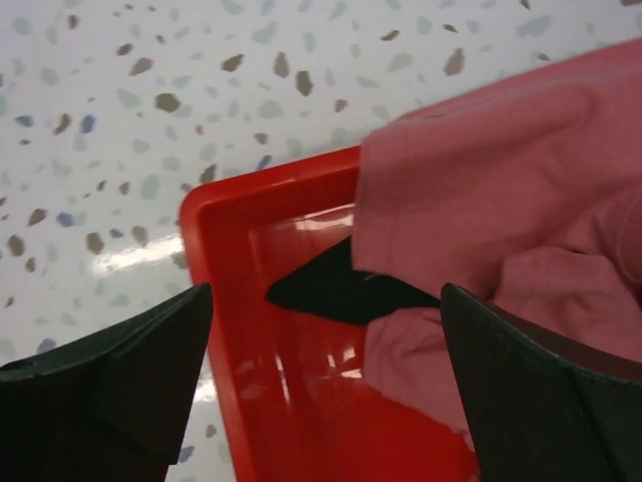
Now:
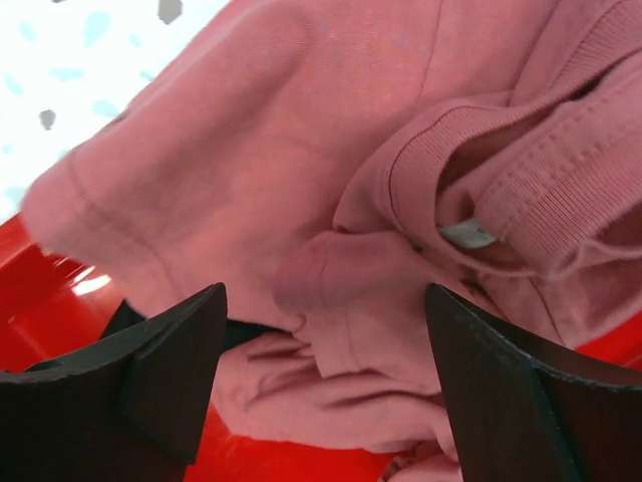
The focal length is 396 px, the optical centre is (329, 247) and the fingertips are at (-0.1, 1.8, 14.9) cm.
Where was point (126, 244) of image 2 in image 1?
[394, 196]
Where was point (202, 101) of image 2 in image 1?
[507, 123]
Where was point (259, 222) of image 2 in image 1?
[484, 219]
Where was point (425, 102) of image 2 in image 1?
out of view
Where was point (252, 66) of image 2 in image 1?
[546, 114]
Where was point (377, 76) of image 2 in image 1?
[630, 146]
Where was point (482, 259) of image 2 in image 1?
out of view
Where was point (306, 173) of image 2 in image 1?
[538, 196]
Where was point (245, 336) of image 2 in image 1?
[425, 303]
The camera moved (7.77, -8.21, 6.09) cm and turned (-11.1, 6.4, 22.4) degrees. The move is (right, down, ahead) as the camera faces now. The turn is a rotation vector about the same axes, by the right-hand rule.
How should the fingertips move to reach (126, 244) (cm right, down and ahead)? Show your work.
In image 1: (394, 196)
Lens distortion: small
Without the rotation = (394, 196) rotated by (11.1, -6.4, -22.4) degrees = (312, 104)
Disparity in x = 312 - 126 = 186 px
Pixels from centre = 312 - 329 = -17 px
Depth = (focal length * move right - pixels from centre * move ahead) / disparity = (396 * 7.77 - (-17) * 6.09) / 186 = (3076.92 - (-103.53)) / 186 = 3180.45 / 186 = 17.1 cm
Right of the camera = (x - centre x) * depth / focal length = (126 - 329) * 17.1 / 396 = -8.8 cm
Down from the camera = (y - centre y) * depth / focal length = (244 - 247) * 17.1 / 396 = -0.1 cm
From the fingertips = (right, down, depth) - fingertips = (-8.8, -0.1, 17.1) - (-0.1, 1.8, 14.9) = (-8.7, -1.9, 2.2) cm
Would closing now pinch that exact spot? no
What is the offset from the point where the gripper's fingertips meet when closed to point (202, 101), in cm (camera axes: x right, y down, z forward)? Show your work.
In image 1: (507, 123)
Lens distortion: small
Without the rotation = (507, 123) rotated by (11.1, -6.4, -22.4) degrees = (393, -15)
Disparity in x = 393 - 202 = 191 px
Pixels from centre = 393 - 329 = 64 px
Depth = (focal length * move right - pixels from centre * move ahead) / disparity = (396 * 7.77 - 64 * 6.09) / 191 = (3076.92 - 389.76) / 191 = 2687.16 / 191 = 14.1 cm
Right of the camera = (x - centre x) * depth / focal length = (202 - 329) * 14.1 / 396 = -4.5 cm
Down from the camera = (y - centre y) * depth / focal length = (101 - 247) * 14.1 / 396 = -5.2 cm
From the fingertips = (right, down, depth) - fingertips = (-4.5, -5.2, 14.1) - (-0.1, 1.8, 14.9) = (-4.4, -7.0, -0.8) cm
Would closing now pinch that exact spot? no
